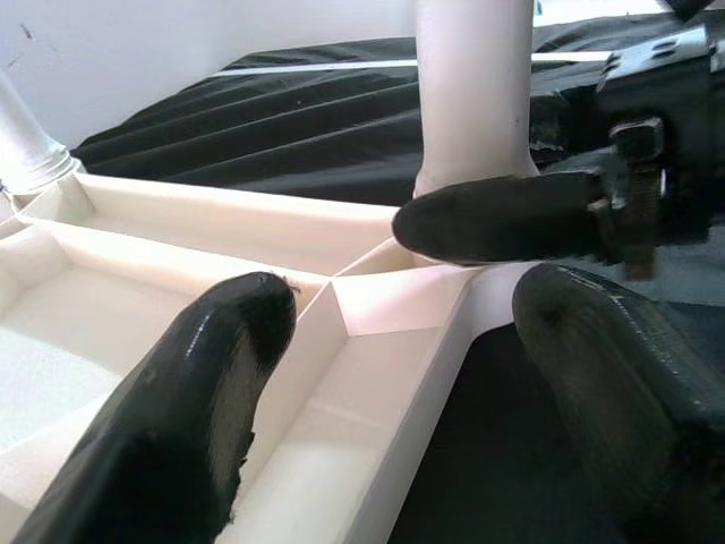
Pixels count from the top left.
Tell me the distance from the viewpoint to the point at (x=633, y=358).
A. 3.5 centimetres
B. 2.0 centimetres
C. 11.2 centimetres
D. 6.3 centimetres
D
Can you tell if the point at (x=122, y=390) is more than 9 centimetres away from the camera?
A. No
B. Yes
A
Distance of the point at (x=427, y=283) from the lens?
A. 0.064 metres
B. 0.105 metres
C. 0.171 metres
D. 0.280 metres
C
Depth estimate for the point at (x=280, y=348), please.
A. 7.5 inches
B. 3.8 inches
B
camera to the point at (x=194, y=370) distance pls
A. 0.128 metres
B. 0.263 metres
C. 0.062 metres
C
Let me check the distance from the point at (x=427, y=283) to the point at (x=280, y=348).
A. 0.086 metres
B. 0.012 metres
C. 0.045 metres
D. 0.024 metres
A
